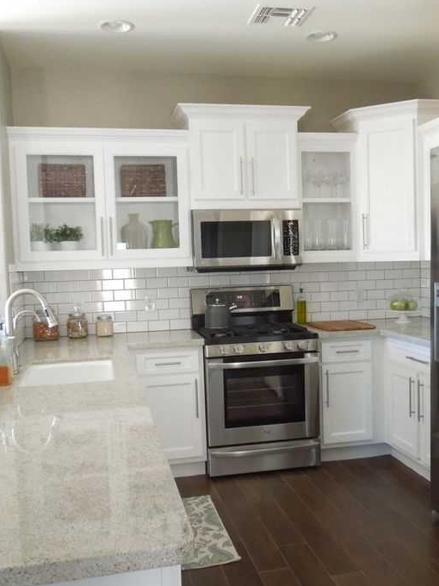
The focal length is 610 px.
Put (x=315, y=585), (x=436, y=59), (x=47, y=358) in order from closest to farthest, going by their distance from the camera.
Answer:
(x=315, y=585) < (x=47, y=358) < (x=436, y=59)

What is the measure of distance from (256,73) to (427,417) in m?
2.65

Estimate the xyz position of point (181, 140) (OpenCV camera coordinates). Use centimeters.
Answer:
(-25, -100, 404)

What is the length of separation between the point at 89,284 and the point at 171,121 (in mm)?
1290

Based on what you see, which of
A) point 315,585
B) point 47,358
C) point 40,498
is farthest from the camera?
point 47,358

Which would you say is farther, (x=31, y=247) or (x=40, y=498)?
(x=31, y=247)

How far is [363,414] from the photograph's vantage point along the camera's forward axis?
4135 mm

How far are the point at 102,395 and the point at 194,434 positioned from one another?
1.65 m

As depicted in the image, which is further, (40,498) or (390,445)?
(390,445)

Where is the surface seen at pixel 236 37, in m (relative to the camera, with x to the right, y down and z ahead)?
(0.10, -1.52, 3.65)

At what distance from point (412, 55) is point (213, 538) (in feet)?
10.7

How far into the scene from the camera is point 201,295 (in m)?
4.36

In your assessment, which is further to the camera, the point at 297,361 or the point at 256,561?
the point at 297,361

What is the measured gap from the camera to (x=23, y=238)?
3879 millimetres

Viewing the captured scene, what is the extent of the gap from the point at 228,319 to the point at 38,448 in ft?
8.62

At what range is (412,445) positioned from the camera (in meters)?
3.79

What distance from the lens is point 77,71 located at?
4.25 meters

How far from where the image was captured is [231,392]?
12.9 ft

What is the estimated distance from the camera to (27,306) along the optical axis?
4186 mm

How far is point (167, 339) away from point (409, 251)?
1706 millimetres

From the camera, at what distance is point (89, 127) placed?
4.28 meters

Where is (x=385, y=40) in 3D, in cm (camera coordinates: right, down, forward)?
(103, -156, 375)

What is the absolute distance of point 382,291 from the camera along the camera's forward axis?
4.69 metres
